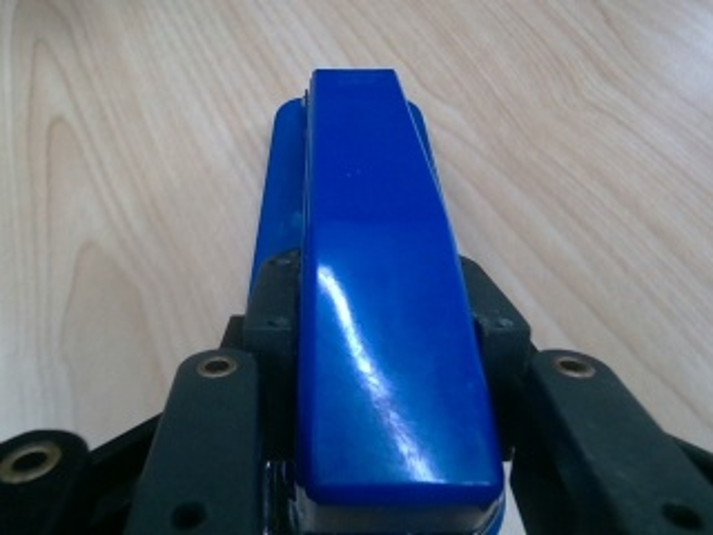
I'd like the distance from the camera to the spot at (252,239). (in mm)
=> I'd say 140 millimetres.
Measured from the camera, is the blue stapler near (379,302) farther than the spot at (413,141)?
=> No.
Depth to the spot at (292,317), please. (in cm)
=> Around 7.8 centimetres.
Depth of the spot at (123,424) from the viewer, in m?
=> The spot at (123,424) sits about 0.112 metres away.
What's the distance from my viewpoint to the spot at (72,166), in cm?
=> Its depth is about 15.3 centimetres.
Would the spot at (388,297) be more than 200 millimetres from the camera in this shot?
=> No.
